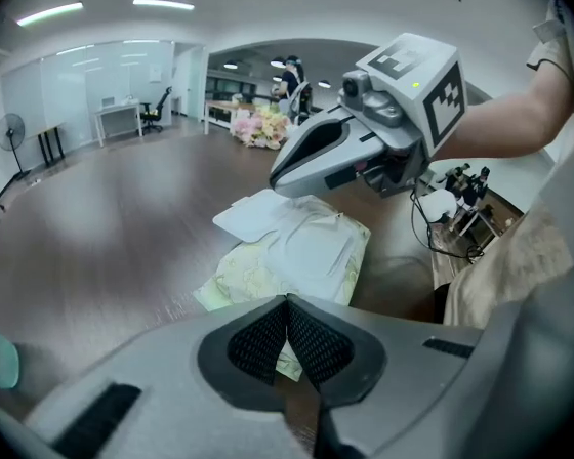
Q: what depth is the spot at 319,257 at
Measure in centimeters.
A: Approx. 13.2 cm.
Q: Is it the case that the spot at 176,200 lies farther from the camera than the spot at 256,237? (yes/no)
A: Yes.
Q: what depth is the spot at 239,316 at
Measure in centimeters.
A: Approx. 7.6 cm.
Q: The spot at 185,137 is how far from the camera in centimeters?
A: Approx. 43.3 cm.
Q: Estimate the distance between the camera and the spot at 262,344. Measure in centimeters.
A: Approx. 7.5 cm.
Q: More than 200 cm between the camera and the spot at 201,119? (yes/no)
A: Yes.
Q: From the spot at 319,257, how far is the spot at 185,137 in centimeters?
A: Approx. 60.2 cm.
